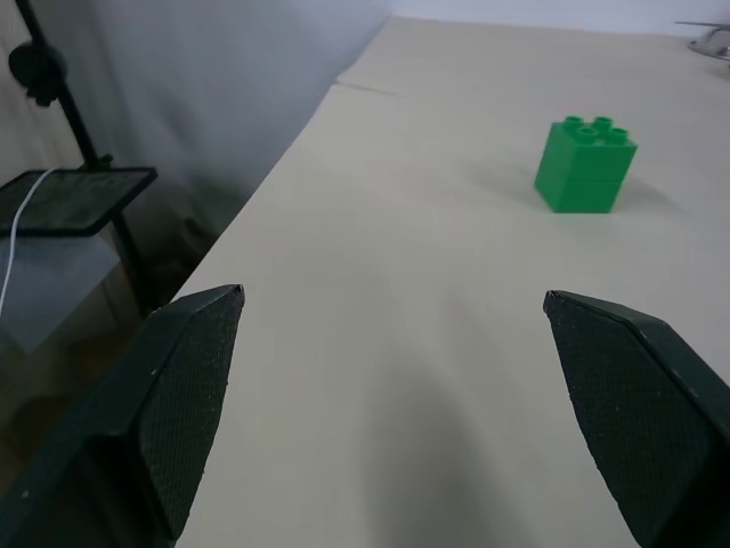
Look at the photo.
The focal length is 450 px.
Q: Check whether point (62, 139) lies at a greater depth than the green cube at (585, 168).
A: yes
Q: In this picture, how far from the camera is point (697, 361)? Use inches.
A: 2.6 in or so.
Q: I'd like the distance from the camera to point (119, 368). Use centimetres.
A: Roughly 6.3 cm.
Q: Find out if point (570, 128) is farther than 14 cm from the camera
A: yes
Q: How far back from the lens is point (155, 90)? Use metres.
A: I'd say 0.894 m.
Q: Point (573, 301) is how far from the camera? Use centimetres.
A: Depth: 9.2 cm.
